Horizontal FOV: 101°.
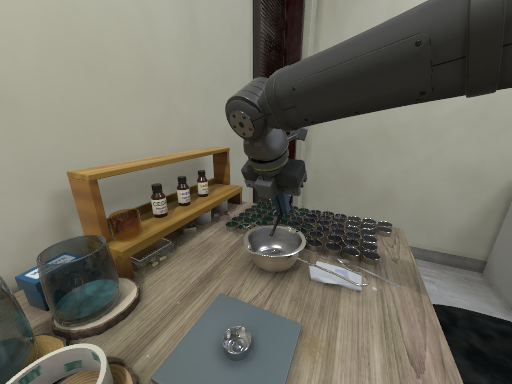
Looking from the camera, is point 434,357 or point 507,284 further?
point 507,284

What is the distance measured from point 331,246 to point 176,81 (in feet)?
2.19

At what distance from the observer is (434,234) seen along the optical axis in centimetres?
163.0

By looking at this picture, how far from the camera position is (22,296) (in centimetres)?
38.4

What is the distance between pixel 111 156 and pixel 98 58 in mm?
214

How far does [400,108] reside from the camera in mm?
1501

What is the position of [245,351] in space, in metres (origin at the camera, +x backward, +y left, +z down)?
(-0.274, 0.014, 0.205)

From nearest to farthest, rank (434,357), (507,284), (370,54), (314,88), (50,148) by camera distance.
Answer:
(370,54) → (314,88) → (434,357) → (50,148) → (507,284)

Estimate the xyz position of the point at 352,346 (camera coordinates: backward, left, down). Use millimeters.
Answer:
(-301, -136, 218)

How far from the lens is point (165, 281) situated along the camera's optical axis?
0.42 metres

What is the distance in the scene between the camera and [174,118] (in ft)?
2.25

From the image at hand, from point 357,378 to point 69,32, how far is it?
0.75 meters

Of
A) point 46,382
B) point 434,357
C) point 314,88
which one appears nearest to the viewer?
point 314,88

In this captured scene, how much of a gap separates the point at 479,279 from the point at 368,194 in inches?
36.15

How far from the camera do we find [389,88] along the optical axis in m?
0.18

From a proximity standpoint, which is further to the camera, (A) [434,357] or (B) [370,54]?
(A) [434,357]

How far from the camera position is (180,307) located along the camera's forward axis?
1.190ft

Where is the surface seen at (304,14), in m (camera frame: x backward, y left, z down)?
(-1.458, -0.332, -1.215)

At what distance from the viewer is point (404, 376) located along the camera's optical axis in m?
0.27

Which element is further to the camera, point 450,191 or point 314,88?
point 450,191

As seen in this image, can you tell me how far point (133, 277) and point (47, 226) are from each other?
0.20 m

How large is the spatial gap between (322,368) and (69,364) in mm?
308

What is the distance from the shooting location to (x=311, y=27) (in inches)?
58.49
